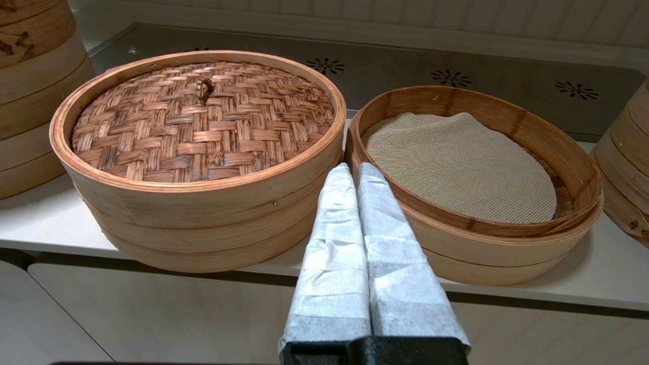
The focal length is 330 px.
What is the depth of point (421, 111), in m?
0.469
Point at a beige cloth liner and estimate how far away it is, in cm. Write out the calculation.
Position in the image: (456, 168)
Opposite edges: (382, 121), (552, 215)
Size in the image = sqrt((552 - 382)**2 + (215 - 121)**2) = 194 px
Physical size ~ 22.7 cm
Depth = focal length * physical size / size in the image = 330 * 22.7 / 194 = 38.6 cm
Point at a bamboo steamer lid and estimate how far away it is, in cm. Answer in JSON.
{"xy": [202, 122], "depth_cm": 29.8}
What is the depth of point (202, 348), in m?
0.465
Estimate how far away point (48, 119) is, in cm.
36.1
